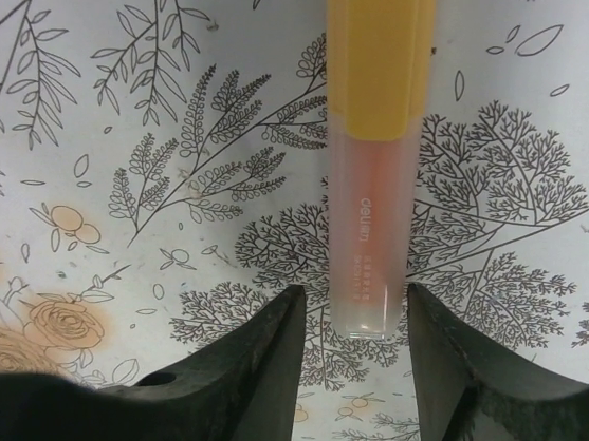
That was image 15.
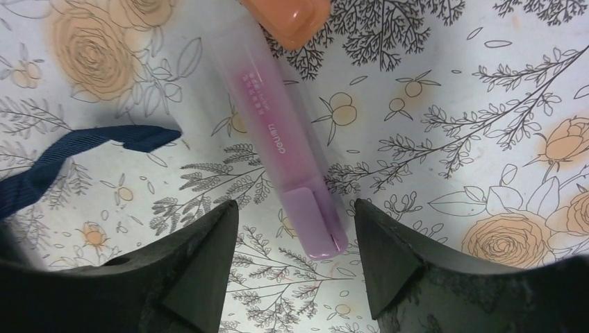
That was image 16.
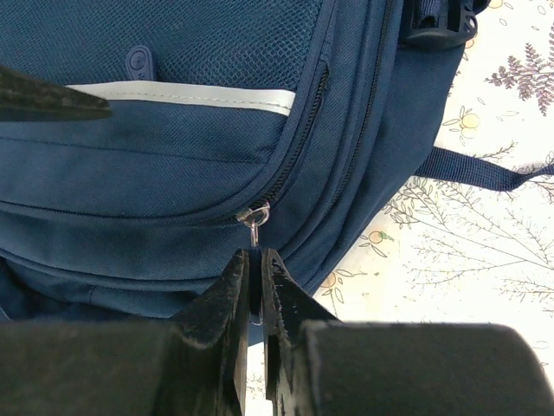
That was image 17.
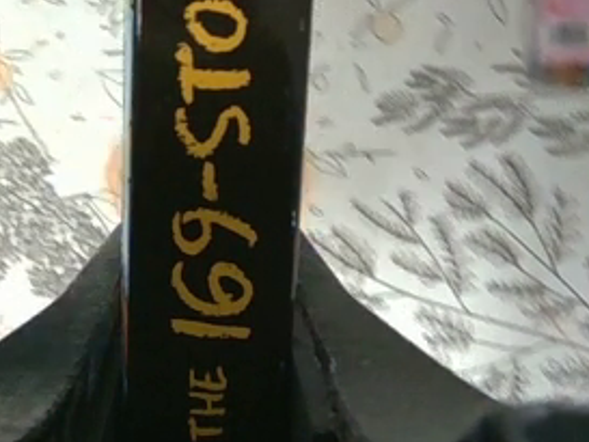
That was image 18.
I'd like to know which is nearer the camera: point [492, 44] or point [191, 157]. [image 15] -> point [492, 44]
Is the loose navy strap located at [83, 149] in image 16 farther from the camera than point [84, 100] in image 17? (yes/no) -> yes
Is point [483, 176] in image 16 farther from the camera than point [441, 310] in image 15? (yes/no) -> yes
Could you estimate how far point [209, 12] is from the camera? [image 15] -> 4.5 in
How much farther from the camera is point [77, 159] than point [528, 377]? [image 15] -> 3.0 in
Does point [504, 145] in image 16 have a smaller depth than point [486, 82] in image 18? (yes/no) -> yes
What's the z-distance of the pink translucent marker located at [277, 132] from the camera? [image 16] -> 5.1 in
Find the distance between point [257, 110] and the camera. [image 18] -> 3.4 in
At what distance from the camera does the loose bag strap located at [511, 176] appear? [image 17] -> 9.1 in
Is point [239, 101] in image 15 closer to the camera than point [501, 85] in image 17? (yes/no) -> yes
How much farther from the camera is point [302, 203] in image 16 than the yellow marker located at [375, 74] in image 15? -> 1.6 in
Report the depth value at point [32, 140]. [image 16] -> 6.6 in
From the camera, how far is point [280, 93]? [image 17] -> 5.6 in
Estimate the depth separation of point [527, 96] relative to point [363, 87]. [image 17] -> 2.6 in
